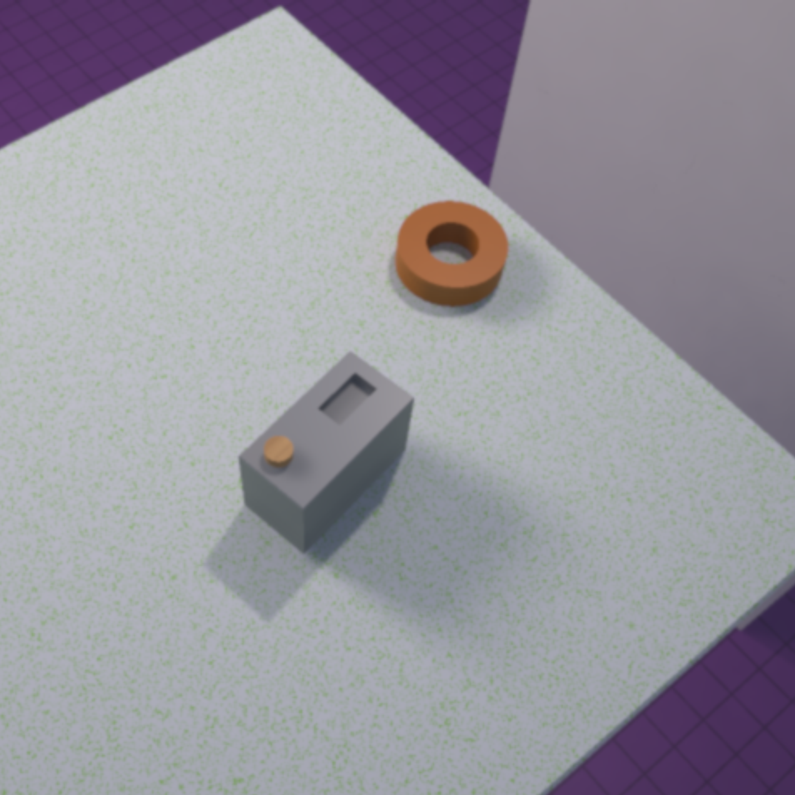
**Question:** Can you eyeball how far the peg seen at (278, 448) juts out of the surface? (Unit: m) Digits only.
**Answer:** 0.006

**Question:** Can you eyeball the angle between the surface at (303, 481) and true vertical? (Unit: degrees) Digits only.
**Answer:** 90

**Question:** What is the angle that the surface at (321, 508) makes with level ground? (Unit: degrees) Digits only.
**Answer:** 90

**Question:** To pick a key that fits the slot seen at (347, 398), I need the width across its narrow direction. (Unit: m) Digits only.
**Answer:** 0.015

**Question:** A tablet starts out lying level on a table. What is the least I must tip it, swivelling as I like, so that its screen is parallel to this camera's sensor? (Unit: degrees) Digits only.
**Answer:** 32

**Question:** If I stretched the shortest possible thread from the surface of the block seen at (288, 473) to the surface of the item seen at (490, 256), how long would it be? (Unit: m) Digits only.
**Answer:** 0.087

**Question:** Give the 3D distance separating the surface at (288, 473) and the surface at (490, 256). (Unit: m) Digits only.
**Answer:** 0.204

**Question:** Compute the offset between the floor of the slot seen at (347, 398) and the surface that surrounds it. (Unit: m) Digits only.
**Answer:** 0.006

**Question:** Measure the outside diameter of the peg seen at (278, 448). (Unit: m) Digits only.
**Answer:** 0.014

